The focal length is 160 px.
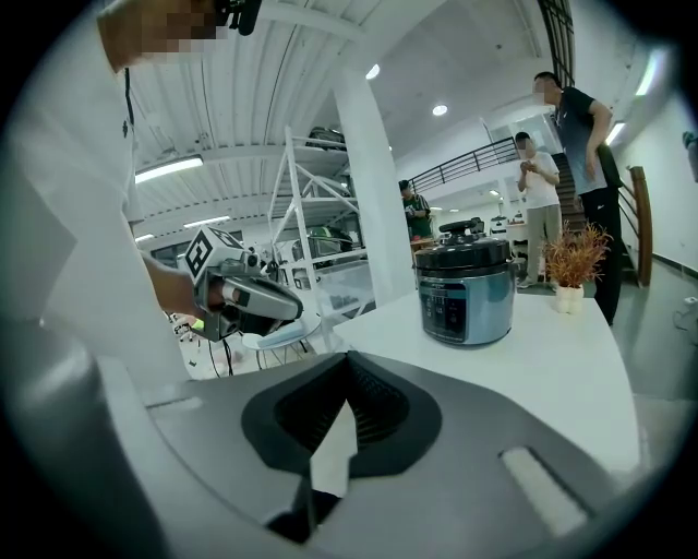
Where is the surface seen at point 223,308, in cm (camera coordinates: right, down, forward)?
(-19.1, 5.0, 20.9)

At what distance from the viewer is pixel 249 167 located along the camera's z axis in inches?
93.95

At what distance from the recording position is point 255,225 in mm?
4830

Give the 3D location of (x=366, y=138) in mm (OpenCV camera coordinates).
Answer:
(117, -960, 961)

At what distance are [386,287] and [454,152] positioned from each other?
671.1 centimetres

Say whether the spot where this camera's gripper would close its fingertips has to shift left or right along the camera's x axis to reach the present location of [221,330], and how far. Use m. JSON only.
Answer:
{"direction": "left", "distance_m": 0.185}

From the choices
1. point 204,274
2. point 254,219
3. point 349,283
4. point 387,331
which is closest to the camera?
point 204,274

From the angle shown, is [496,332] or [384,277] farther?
[384,277]

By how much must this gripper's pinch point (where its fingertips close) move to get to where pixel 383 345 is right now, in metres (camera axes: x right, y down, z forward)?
(0.101, 0.147, 0.334)

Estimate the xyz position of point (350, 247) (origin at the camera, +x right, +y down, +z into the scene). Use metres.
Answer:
(0.003, -0.227, 1.340)

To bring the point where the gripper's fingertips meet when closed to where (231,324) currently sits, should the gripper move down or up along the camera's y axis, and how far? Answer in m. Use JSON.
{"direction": "down", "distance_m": 0.024}

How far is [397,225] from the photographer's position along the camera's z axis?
1087 mm

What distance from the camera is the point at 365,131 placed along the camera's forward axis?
95.7cm

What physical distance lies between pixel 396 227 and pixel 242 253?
1.02 meters

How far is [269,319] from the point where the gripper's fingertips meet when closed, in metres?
0.19

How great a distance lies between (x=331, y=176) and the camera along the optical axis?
1569mm

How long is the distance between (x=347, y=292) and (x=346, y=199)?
0.72 m

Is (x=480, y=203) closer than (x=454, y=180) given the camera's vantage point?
No

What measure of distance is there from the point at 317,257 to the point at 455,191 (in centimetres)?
634.0

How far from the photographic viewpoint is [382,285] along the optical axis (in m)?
1.14

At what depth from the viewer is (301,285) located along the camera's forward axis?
2.12m

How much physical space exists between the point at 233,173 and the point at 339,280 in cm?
299.5

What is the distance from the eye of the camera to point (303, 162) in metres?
1.20

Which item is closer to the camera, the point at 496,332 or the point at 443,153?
the point at 496,332

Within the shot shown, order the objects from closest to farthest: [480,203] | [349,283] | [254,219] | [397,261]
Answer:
[397,261] < [349,283] < [254,219] < [480,203]

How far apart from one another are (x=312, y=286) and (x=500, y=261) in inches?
38.46

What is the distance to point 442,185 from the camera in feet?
17.73
